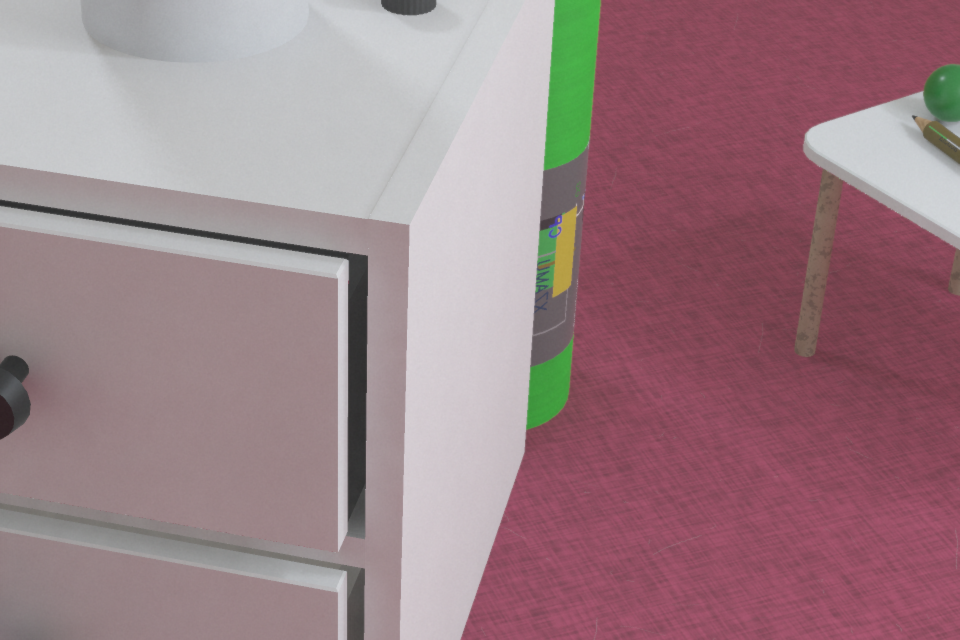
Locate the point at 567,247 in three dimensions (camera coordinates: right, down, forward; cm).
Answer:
(4.4, -3.6, 95.5)

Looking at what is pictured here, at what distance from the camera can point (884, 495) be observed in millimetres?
966

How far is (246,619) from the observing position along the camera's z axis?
2.325 ft

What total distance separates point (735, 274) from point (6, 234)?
592 millimetres

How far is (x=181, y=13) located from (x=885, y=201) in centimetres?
41.4

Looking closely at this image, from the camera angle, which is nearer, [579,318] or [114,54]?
[114,54]

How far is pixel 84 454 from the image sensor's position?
0.683 m

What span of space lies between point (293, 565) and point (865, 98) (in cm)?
77.4

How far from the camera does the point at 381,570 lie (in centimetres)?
69.7

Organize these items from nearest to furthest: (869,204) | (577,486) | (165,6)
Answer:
(165,6) < (577,486) < (869,204)

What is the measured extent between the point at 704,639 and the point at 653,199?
1.344 feet

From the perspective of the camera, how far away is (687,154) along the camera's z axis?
126.8cm

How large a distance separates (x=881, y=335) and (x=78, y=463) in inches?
21.81

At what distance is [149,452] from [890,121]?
51.3 cm

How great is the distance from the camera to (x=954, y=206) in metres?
0.952

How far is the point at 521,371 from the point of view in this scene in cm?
92.7

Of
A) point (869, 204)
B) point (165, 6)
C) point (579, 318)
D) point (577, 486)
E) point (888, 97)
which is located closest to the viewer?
point (165, 6)

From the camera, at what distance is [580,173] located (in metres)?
0.940

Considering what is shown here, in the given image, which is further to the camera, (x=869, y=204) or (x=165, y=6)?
(x=869, y=204)

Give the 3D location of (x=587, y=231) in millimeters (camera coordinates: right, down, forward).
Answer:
(66, -55, 1177)

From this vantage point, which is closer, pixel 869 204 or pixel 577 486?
pixel 577 486

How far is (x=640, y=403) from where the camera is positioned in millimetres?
1025

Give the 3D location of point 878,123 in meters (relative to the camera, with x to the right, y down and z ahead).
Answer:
(0.215, -0.106, 1.025)
